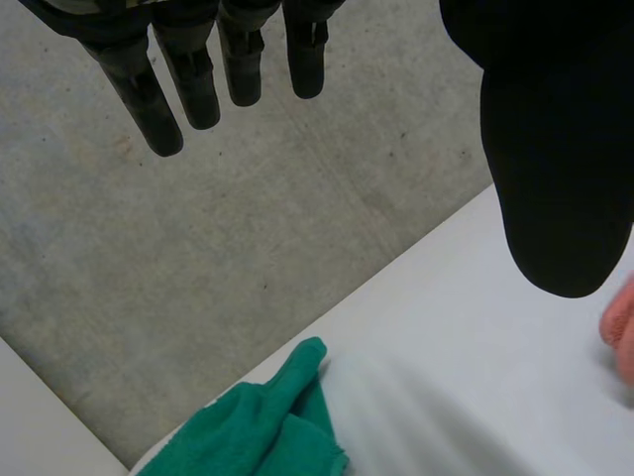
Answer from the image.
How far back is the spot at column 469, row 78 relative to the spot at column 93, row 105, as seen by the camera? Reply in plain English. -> The extra depth of the spot at column 469, row 78 over the spot at column 93, row 105 is 3.9 in.
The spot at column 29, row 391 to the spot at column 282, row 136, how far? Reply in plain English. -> The straight-line distance between the spot at column 29, row 391 and the spot at column 282, row 136 is 21.3 in.
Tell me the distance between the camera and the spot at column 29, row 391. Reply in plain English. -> Relative to the camera, the spot at column 29, row 391 sits at a depth of 22.3 in.
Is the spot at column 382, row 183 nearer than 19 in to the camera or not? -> no
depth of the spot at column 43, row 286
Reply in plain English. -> From the viewpoint of this photo, the spot at column 43, row 286 is 23.4 in away.
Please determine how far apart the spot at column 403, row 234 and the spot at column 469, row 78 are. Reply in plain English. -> The distance of the spot at column 403, row 234 from the spot at column 469, row 78 is about 11.7 in.
